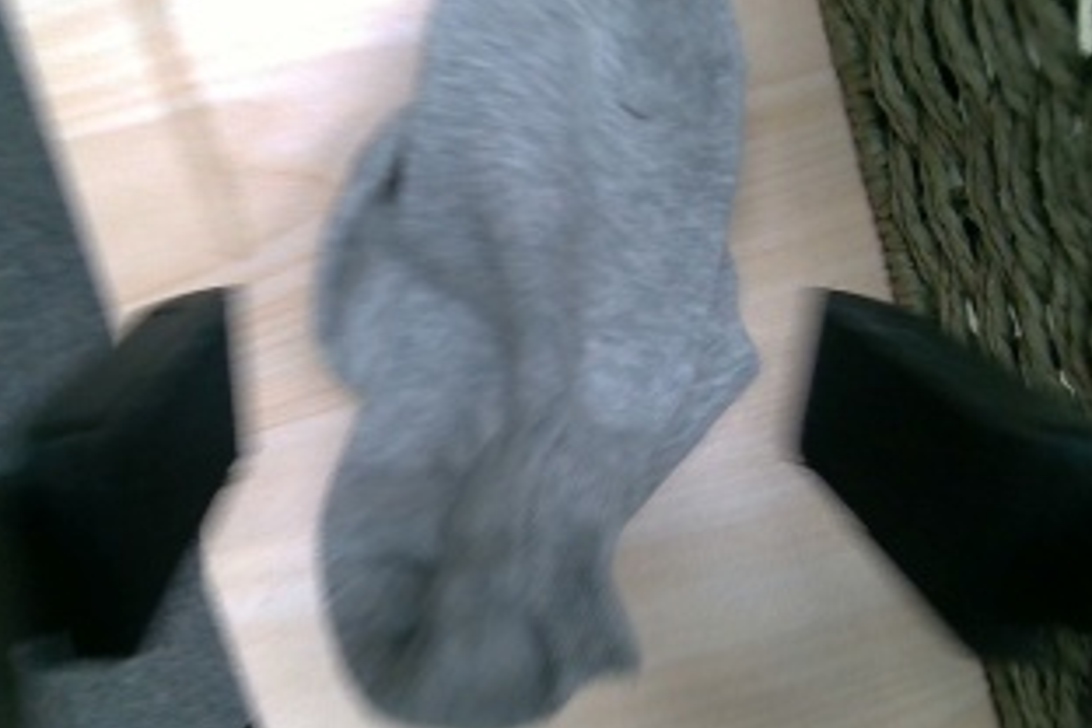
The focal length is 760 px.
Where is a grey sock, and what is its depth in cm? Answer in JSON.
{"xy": [537, 348], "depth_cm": 16.1}
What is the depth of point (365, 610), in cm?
17.9
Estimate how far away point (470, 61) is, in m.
0.152
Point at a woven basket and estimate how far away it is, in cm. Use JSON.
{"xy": [995, 15], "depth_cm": 11.6}
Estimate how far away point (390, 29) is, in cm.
16.7
